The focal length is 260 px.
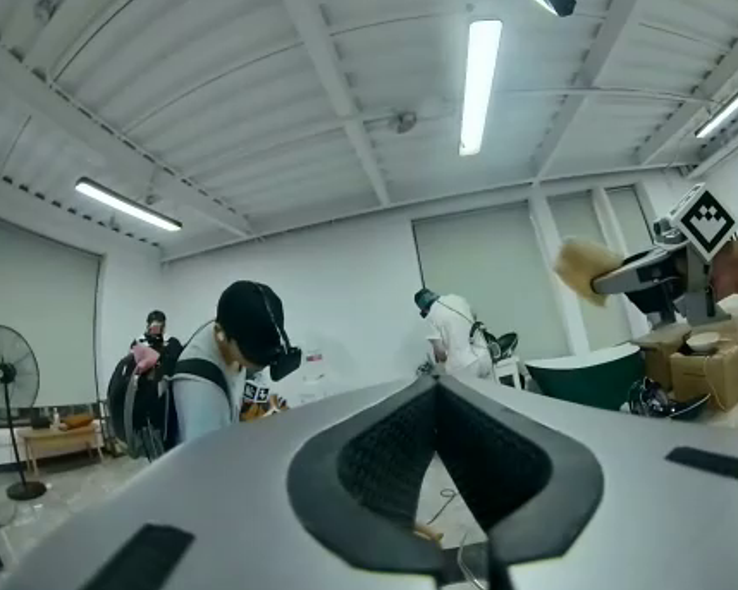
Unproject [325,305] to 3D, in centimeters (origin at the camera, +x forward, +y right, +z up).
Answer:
(332.9, -53.5, -13.2)

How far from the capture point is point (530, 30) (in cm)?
93.3

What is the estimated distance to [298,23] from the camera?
901 mm

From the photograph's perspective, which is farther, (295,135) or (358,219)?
(358,219)

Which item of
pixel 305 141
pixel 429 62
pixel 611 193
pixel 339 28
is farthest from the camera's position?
pixel 611 193

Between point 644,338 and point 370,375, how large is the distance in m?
3.227

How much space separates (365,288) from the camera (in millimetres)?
3233

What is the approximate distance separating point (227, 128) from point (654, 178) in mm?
5585

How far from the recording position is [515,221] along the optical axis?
2.953m

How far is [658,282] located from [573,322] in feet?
10.184

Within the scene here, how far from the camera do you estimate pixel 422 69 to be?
1370mm

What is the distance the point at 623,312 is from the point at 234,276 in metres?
5.361

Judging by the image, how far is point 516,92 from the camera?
128.9cm

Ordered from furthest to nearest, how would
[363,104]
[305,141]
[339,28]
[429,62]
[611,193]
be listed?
[611,193] > [305,141] > [363,104] > [429,62] > [339,28]

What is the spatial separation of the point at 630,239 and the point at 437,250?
9.264 ft

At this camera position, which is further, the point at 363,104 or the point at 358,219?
the point at 358,219

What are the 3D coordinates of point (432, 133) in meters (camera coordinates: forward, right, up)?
(2.083, 0.546, 1.514)

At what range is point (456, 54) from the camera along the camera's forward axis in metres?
1.216

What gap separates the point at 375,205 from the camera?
3077 mm

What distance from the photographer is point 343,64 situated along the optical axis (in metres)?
1.341

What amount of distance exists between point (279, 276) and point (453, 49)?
3.222m

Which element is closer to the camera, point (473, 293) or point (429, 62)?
point (429, 62)

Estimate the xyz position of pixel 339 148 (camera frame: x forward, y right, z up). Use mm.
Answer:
(2247, -327, 1358)
